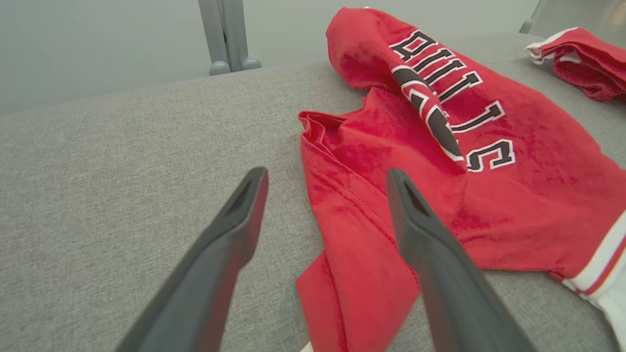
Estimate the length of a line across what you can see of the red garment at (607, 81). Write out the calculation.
Real span ≈ 5.9 cm
Edge pixels: (600, 101), (620, 48)
Apparent span = √((620 − 600)² + (101 − 48)²) = 57 px
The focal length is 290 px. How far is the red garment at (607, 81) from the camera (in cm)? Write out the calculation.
Distance = focal length × real span / apparent span = 290 × 5.9 / 57 = 30.0 cm
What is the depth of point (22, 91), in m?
0.47
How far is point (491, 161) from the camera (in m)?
0.22
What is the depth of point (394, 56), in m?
0.22
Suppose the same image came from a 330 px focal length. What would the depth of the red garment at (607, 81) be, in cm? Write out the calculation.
Distance = focal length × real span / apparent span = 330 × 5.9 / 57 = 34.2 cm
